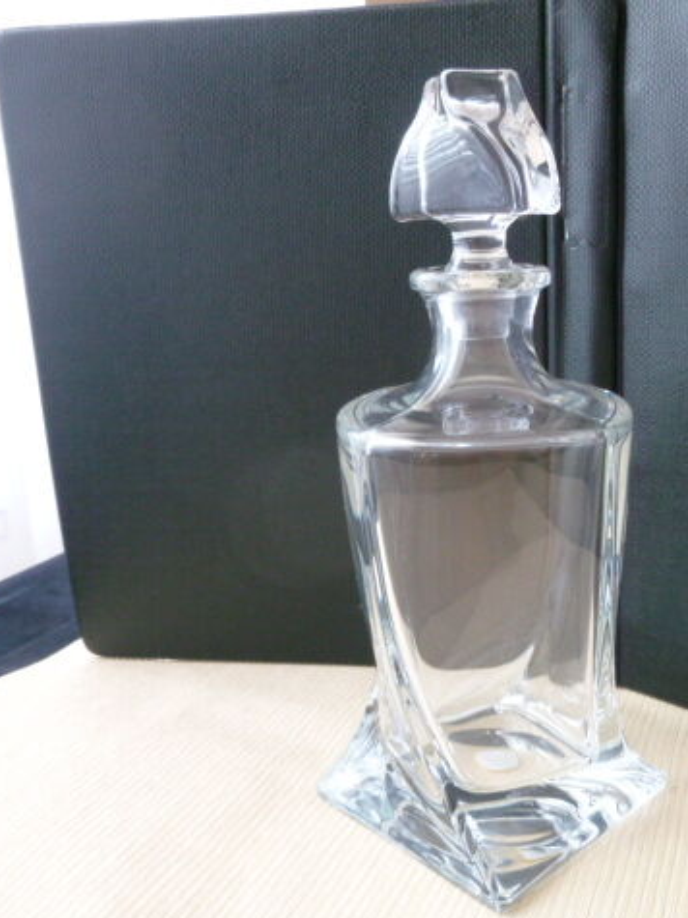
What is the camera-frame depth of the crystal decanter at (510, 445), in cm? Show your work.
Edges: (499, 68), (499, 911)
Real size across the line of sight ≈ 34.3 cm
Size in the image = 911 − 68 = 843 px
Focal length ≈ 890 px
Distance from the camera = focal length × real size ÷ size in the image = 890 × 34.3 ÷ 843 = 36.2 cm
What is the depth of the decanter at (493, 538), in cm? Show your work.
Edges: (520, 78), (483, 903)
Real size across the line of sight ≈ 33.6 cm
Size in the image = √((520 − 483)² + (903 − 78)²) = 826 px
Distance from the camera = focal length × real size ÷ size in the image = 890 × 33.6 ÷ 826 = 36.2 cm
